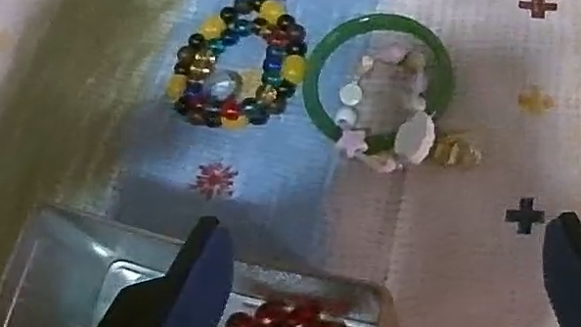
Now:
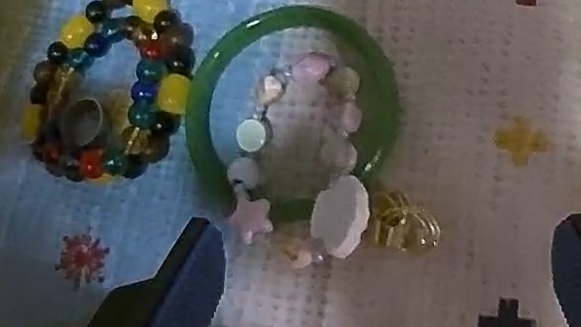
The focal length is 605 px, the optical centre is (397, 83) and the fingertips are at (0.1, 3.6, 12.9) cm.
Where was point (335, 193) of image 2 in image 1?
[411, 125]
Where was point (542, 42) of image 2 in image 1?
[549, 40]
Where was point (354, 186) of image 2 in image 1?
[425, 119]
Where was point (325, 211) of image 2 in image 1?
[404, 137]
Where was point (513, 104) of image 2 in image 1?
[530, 77]
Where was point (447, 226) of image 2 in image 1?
[485, 151]
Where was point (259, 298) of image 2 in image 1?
[355, 194]
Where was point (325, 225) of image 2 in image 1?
[404, 145]
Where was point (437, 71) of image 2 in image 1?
[479, 55]
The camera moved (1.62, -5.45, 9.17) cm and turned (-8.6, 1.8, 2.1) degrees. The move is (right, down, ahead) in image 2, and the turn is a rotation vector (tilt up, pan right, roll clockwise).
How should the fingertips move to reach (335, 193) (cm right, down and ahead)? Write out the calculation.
Same point in image 1: (411, 125)
Lens distortion: small
Without the rotation = (411, 125) rotated by (8.6, -1.8, -2.1) degrees = (392, 34)
Parallax in y = 34 - 193 = -159 px
Pixels from centre = 34 - 83 = -49 px
Depth = (focal length · move down - pixels from centre · move ahead) / parallax = (605 · (-5.45) - (-49) · 9.17) / (-159) = (-3297.25 - (-449.33)) / (-159) = -2847.92 / (-159) = 17.9 cm
Right of the camera = (x - centre x) · depth / focal length = (335 - 397) · 17.9 / 605 = -1.8 cm
Down from the camera = (y - centre y) · depth / focal length = (193 - 83) · 17.9 / 605 = 3.3 cm
From the fingertips = (right, down, depth) - fingertips = (-1.8, 3.3, 17.9) - (0.1, 3.6, 12.9) = (-1.9, -0.3, 5.0) cm
Between the fingers? no
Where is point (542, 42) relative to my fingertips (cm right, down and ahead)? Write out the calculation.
Same point in image 1: (549, 40)
Lens distortion: small
Without the rotation = (549, 40) rotated by (8.6, -1.8, -2.1) degrees = (529, -58)
Parallax in y = -58 - 42 = -100 px
Pixels from centre = -58 - 83 = -141 px
Depth = (focal length · move down - pixels from centre · move ahead) / parallax = (605 · (-5.45) - (-141) · 9.17) / (-100) = (-3297.25 - (-1292.97)) / (-100) = -2004.28 / (-100) = 20.0 cm
Right of the camera = (x - centre x) · depth / focal length = (542 - 397) · 20.0 / 605 = 4.8 cm
Down from the camera = (y - centre y) · depth / focal length = (42 - 83) · 20.0 / 605 = -1.4 cm
From the fingertips = (right, down, depth) - fingertips = (4.8, -1.4, 20.0) - (0.1, 3.6, 12.9) = (4.7, -5.0, 7.1) cm
Between the fingers? no
